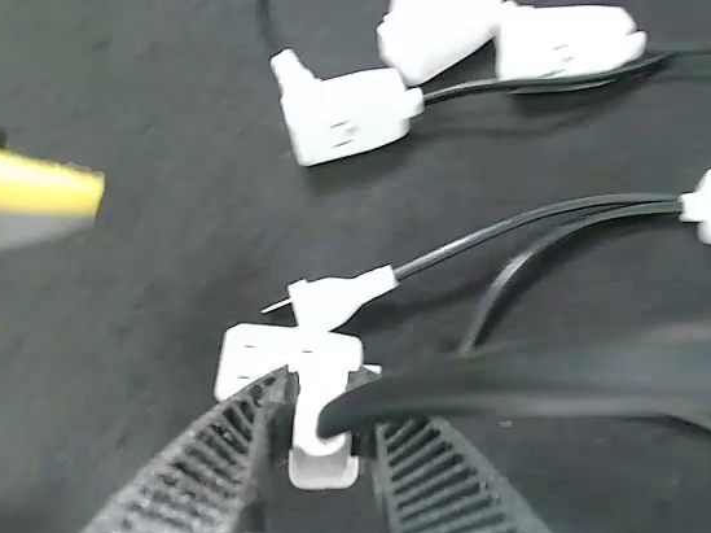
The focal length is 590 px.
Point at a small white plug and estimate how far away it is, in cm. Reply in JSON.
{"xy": [556, 42], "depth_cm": 25.3}
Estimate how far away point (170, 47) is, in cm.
29.8
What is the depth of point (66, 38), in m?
0.31
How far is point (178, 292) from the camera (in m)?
0.24
